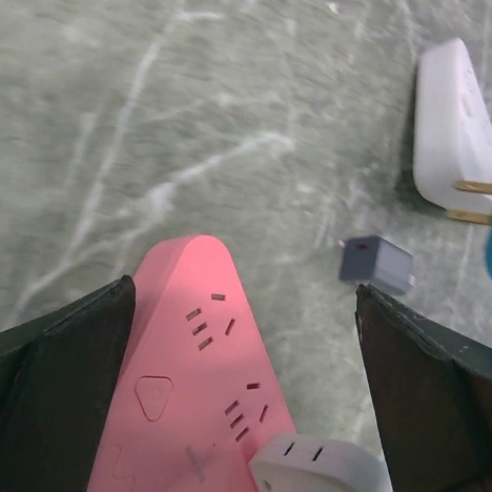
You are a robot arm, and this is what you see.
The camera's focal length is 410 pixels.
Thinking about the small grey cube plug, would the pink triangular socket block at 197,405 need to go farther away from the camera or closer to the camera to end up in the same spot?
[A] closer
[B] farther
B
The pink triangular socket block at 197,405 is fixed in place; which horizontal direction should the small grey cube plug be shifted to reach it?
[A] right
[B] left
B
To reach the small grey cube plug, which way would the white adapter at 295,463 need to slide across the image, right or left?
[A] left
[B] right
B
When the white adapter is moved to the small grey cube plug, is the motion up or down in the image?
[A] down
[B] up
B
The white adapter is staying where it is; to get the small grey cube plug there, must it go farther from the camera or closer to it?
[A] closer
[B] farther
A
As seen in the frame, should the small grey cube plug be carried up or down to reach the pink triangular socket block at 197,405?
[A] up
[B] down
B
